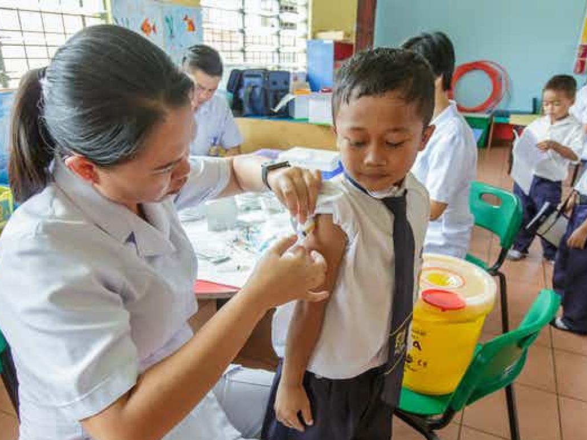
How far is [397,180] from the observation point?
0.90 m

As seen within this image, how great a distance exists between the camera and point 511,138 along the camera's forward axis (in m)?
6.91

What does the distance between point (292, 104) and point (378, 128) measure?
2519 mm

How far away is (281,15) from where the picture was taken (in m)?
5.25

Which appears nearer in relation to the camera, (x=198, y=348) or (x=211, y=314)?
(x=198, y=348)

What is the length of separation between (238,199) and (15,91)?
1.26 metres

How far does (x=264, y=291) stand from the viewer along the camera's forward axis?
68 cm

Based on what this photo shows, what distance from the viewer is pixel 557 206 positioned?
2858mm

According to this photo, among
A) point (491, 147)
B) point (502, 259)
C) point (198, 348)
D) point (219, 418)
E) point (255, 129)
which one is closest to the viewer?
point (198, 348)

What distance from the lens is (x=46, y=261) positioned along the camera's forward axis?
628mm

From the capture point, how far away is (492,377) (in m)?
1.05

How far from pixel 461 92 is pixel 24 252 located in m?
7.74

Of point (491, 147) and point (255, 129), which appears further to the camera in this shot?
point (491, 147)

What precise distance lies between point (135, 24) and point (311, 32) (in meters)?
3.13

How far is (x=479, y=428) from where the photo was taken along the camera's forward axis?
5.73 ft

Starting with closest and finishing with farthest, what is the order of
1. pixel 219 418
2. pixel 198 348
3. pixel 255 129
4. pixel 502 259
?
pixel 198 348, pixel 219 418, pixel 502 259, pixel 255 129

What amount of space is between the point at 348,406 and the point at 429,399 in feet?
1.54

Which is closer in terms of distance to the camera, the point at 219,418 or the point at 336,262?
the point at 336,262

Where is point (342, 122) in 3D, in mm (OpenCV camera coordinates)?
(103, -206, 870)

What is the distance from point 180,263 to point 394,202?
0.50 meters

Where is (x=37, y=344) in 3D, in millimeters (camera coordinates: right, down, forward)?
(-373, 181, 618)

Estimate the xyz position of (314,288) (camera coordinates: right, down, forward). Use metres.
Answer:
(0.04, 0.13, 0.78)

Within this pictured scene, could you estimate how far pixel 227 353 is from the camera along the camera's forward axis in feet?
2.14
